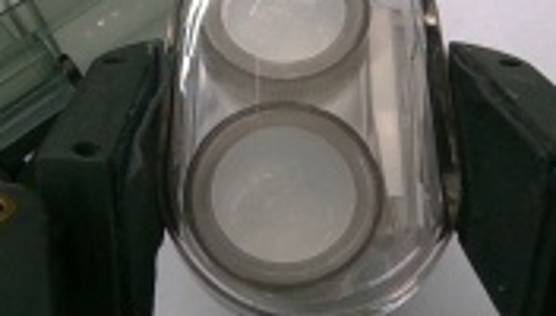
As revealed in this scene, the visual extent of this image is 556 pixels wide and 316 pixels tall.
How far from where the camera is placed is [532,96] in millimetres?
85

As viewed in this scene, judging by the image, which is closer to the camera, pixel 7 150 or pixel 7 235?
pixel 7 235

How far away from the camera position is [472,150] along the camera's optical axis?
0.090 meters

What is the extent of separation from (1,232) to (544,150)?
0.056 m

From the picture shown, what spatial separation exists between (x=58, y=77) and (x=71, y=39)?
0.010 meters

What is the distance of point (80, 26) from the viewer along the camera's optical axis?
14.1cm

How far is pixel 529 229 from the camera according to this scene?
0.077 m

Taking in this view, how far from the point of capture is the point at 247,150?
8.4 centimetres

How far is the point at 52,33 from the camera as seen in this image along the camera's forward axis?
5.34 inches

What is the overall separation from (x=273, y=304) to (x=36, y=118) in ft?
0.265

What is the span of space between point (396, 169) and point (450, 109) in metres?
0.015

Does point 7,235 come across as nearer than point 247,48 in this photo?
Yes

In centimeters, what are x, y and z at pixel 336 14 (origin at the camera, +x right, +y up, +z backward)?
(0.8, 2.0, -9.2)

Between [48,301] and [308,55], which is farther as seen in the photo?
[308,55]

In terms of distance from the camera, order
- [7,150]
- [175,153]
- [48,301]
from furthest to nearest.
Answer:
[7,150], [175,153], [48,301]

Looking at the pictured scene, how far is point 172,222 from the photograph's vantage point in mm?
84

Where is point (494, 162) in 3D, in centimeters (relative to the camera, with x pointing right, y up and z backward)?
(2.6, 0.0, -8.4)

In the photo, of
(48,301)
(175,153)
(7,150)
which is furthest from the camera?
(7,150)

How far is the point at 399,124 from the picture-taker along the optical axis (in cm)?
8.7

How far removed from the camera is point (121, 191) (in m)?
0.073

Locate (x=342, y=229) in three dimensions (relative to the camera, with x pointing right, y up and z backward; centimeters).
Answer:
(0.7, -0.8, -8.0)

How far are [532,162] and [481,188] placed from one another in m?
0.013
